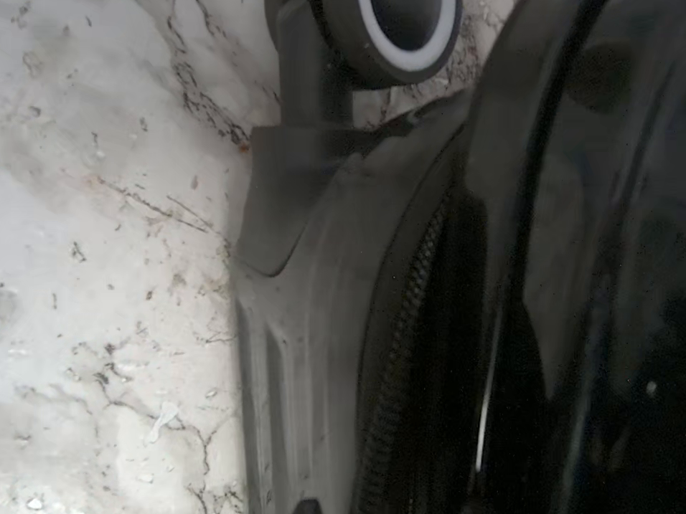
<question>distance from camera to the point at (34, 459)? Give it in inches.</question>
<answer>roughly 6.6 inches</answer>
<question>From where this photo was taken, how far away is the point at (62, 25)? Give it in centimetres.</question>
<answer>roughly 14.9 centimetres</answer>
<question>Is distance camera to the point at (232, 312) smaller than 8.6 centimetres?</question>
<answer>no</answer>
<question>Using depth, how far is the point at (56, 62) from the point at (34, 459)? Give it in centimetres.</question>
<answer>roughly 11.9 centimetres</answer>
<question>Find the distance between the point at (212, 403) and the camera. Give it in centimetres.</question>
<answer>roughly 19.7 centimetres</answer>
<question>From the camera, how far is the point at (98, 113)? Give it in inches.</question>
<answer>roughly 6.2 inches</answer>
